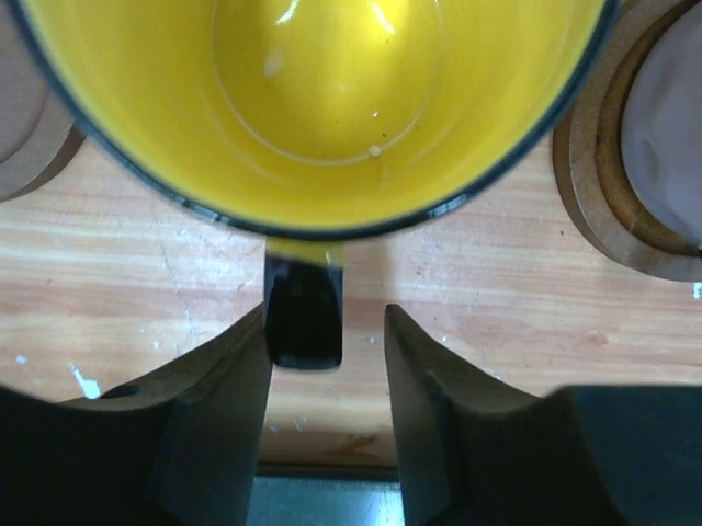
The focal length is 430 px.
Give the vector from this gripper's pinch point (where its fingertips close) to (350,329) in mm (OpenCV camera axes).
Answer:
(7, 8, 22)

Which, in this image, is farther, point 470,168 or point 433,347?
point 433,347

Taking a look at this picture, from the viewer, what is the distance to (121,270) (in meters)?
0.16

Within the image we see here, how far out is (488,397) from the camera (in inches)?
2.78

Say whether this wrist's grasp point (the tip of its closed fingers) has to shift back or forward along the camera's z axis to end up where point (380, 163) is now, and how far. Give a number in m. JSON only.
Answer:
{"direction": "back", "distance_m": 0.023}

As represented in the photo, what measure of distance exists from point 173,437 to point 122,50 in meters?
0.07

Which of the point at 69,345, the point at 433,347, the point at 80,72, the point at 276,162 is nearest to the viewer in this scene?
the point at 80,72

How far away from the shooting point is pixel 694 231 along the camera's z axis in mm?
129

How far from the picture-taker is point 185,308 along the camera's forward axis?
0.551 ft

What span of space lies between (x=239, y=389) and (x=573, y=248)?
13.5 cm

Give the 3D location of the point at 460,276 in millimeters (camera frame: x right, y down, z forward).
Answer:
(44, 6, 167)

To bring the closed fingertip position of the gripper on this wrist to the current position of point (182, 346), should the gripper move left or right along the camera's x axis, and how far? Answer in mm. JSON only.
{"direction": "left", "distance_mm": 61}

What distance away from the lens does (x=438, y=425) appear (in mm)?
69

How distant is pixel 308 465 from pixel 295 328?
0.424 feet

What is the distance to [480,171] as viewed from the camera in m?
0.07

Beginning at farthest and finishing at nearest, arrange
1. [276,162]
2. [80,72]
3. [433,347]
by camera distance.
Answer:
1. [276,162]
2. [433,347]
3. [80,72]

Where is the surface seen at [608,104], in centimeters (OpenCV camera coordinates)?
(8.7, -5.2, 14.1)

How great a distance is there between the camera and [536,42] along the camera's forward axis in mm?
72

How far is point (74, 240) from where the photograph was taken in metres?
0.16

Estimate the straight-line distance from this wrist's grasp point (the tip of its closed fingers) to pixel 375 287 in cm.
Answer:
2.7

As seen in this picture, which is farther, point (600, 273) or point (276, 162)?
point (600, 273)

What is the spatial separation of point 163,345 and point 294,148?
9.8 centimetres

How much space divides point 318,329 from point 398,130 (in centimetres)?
7.8

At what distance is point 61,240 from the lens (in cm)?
16.0

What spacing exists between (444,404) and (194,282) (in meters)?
0.12

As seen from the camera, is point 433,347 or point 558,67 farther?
point 433,347

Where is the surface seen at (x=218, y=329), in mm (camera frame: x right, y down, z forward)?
(-52, 28, 171)
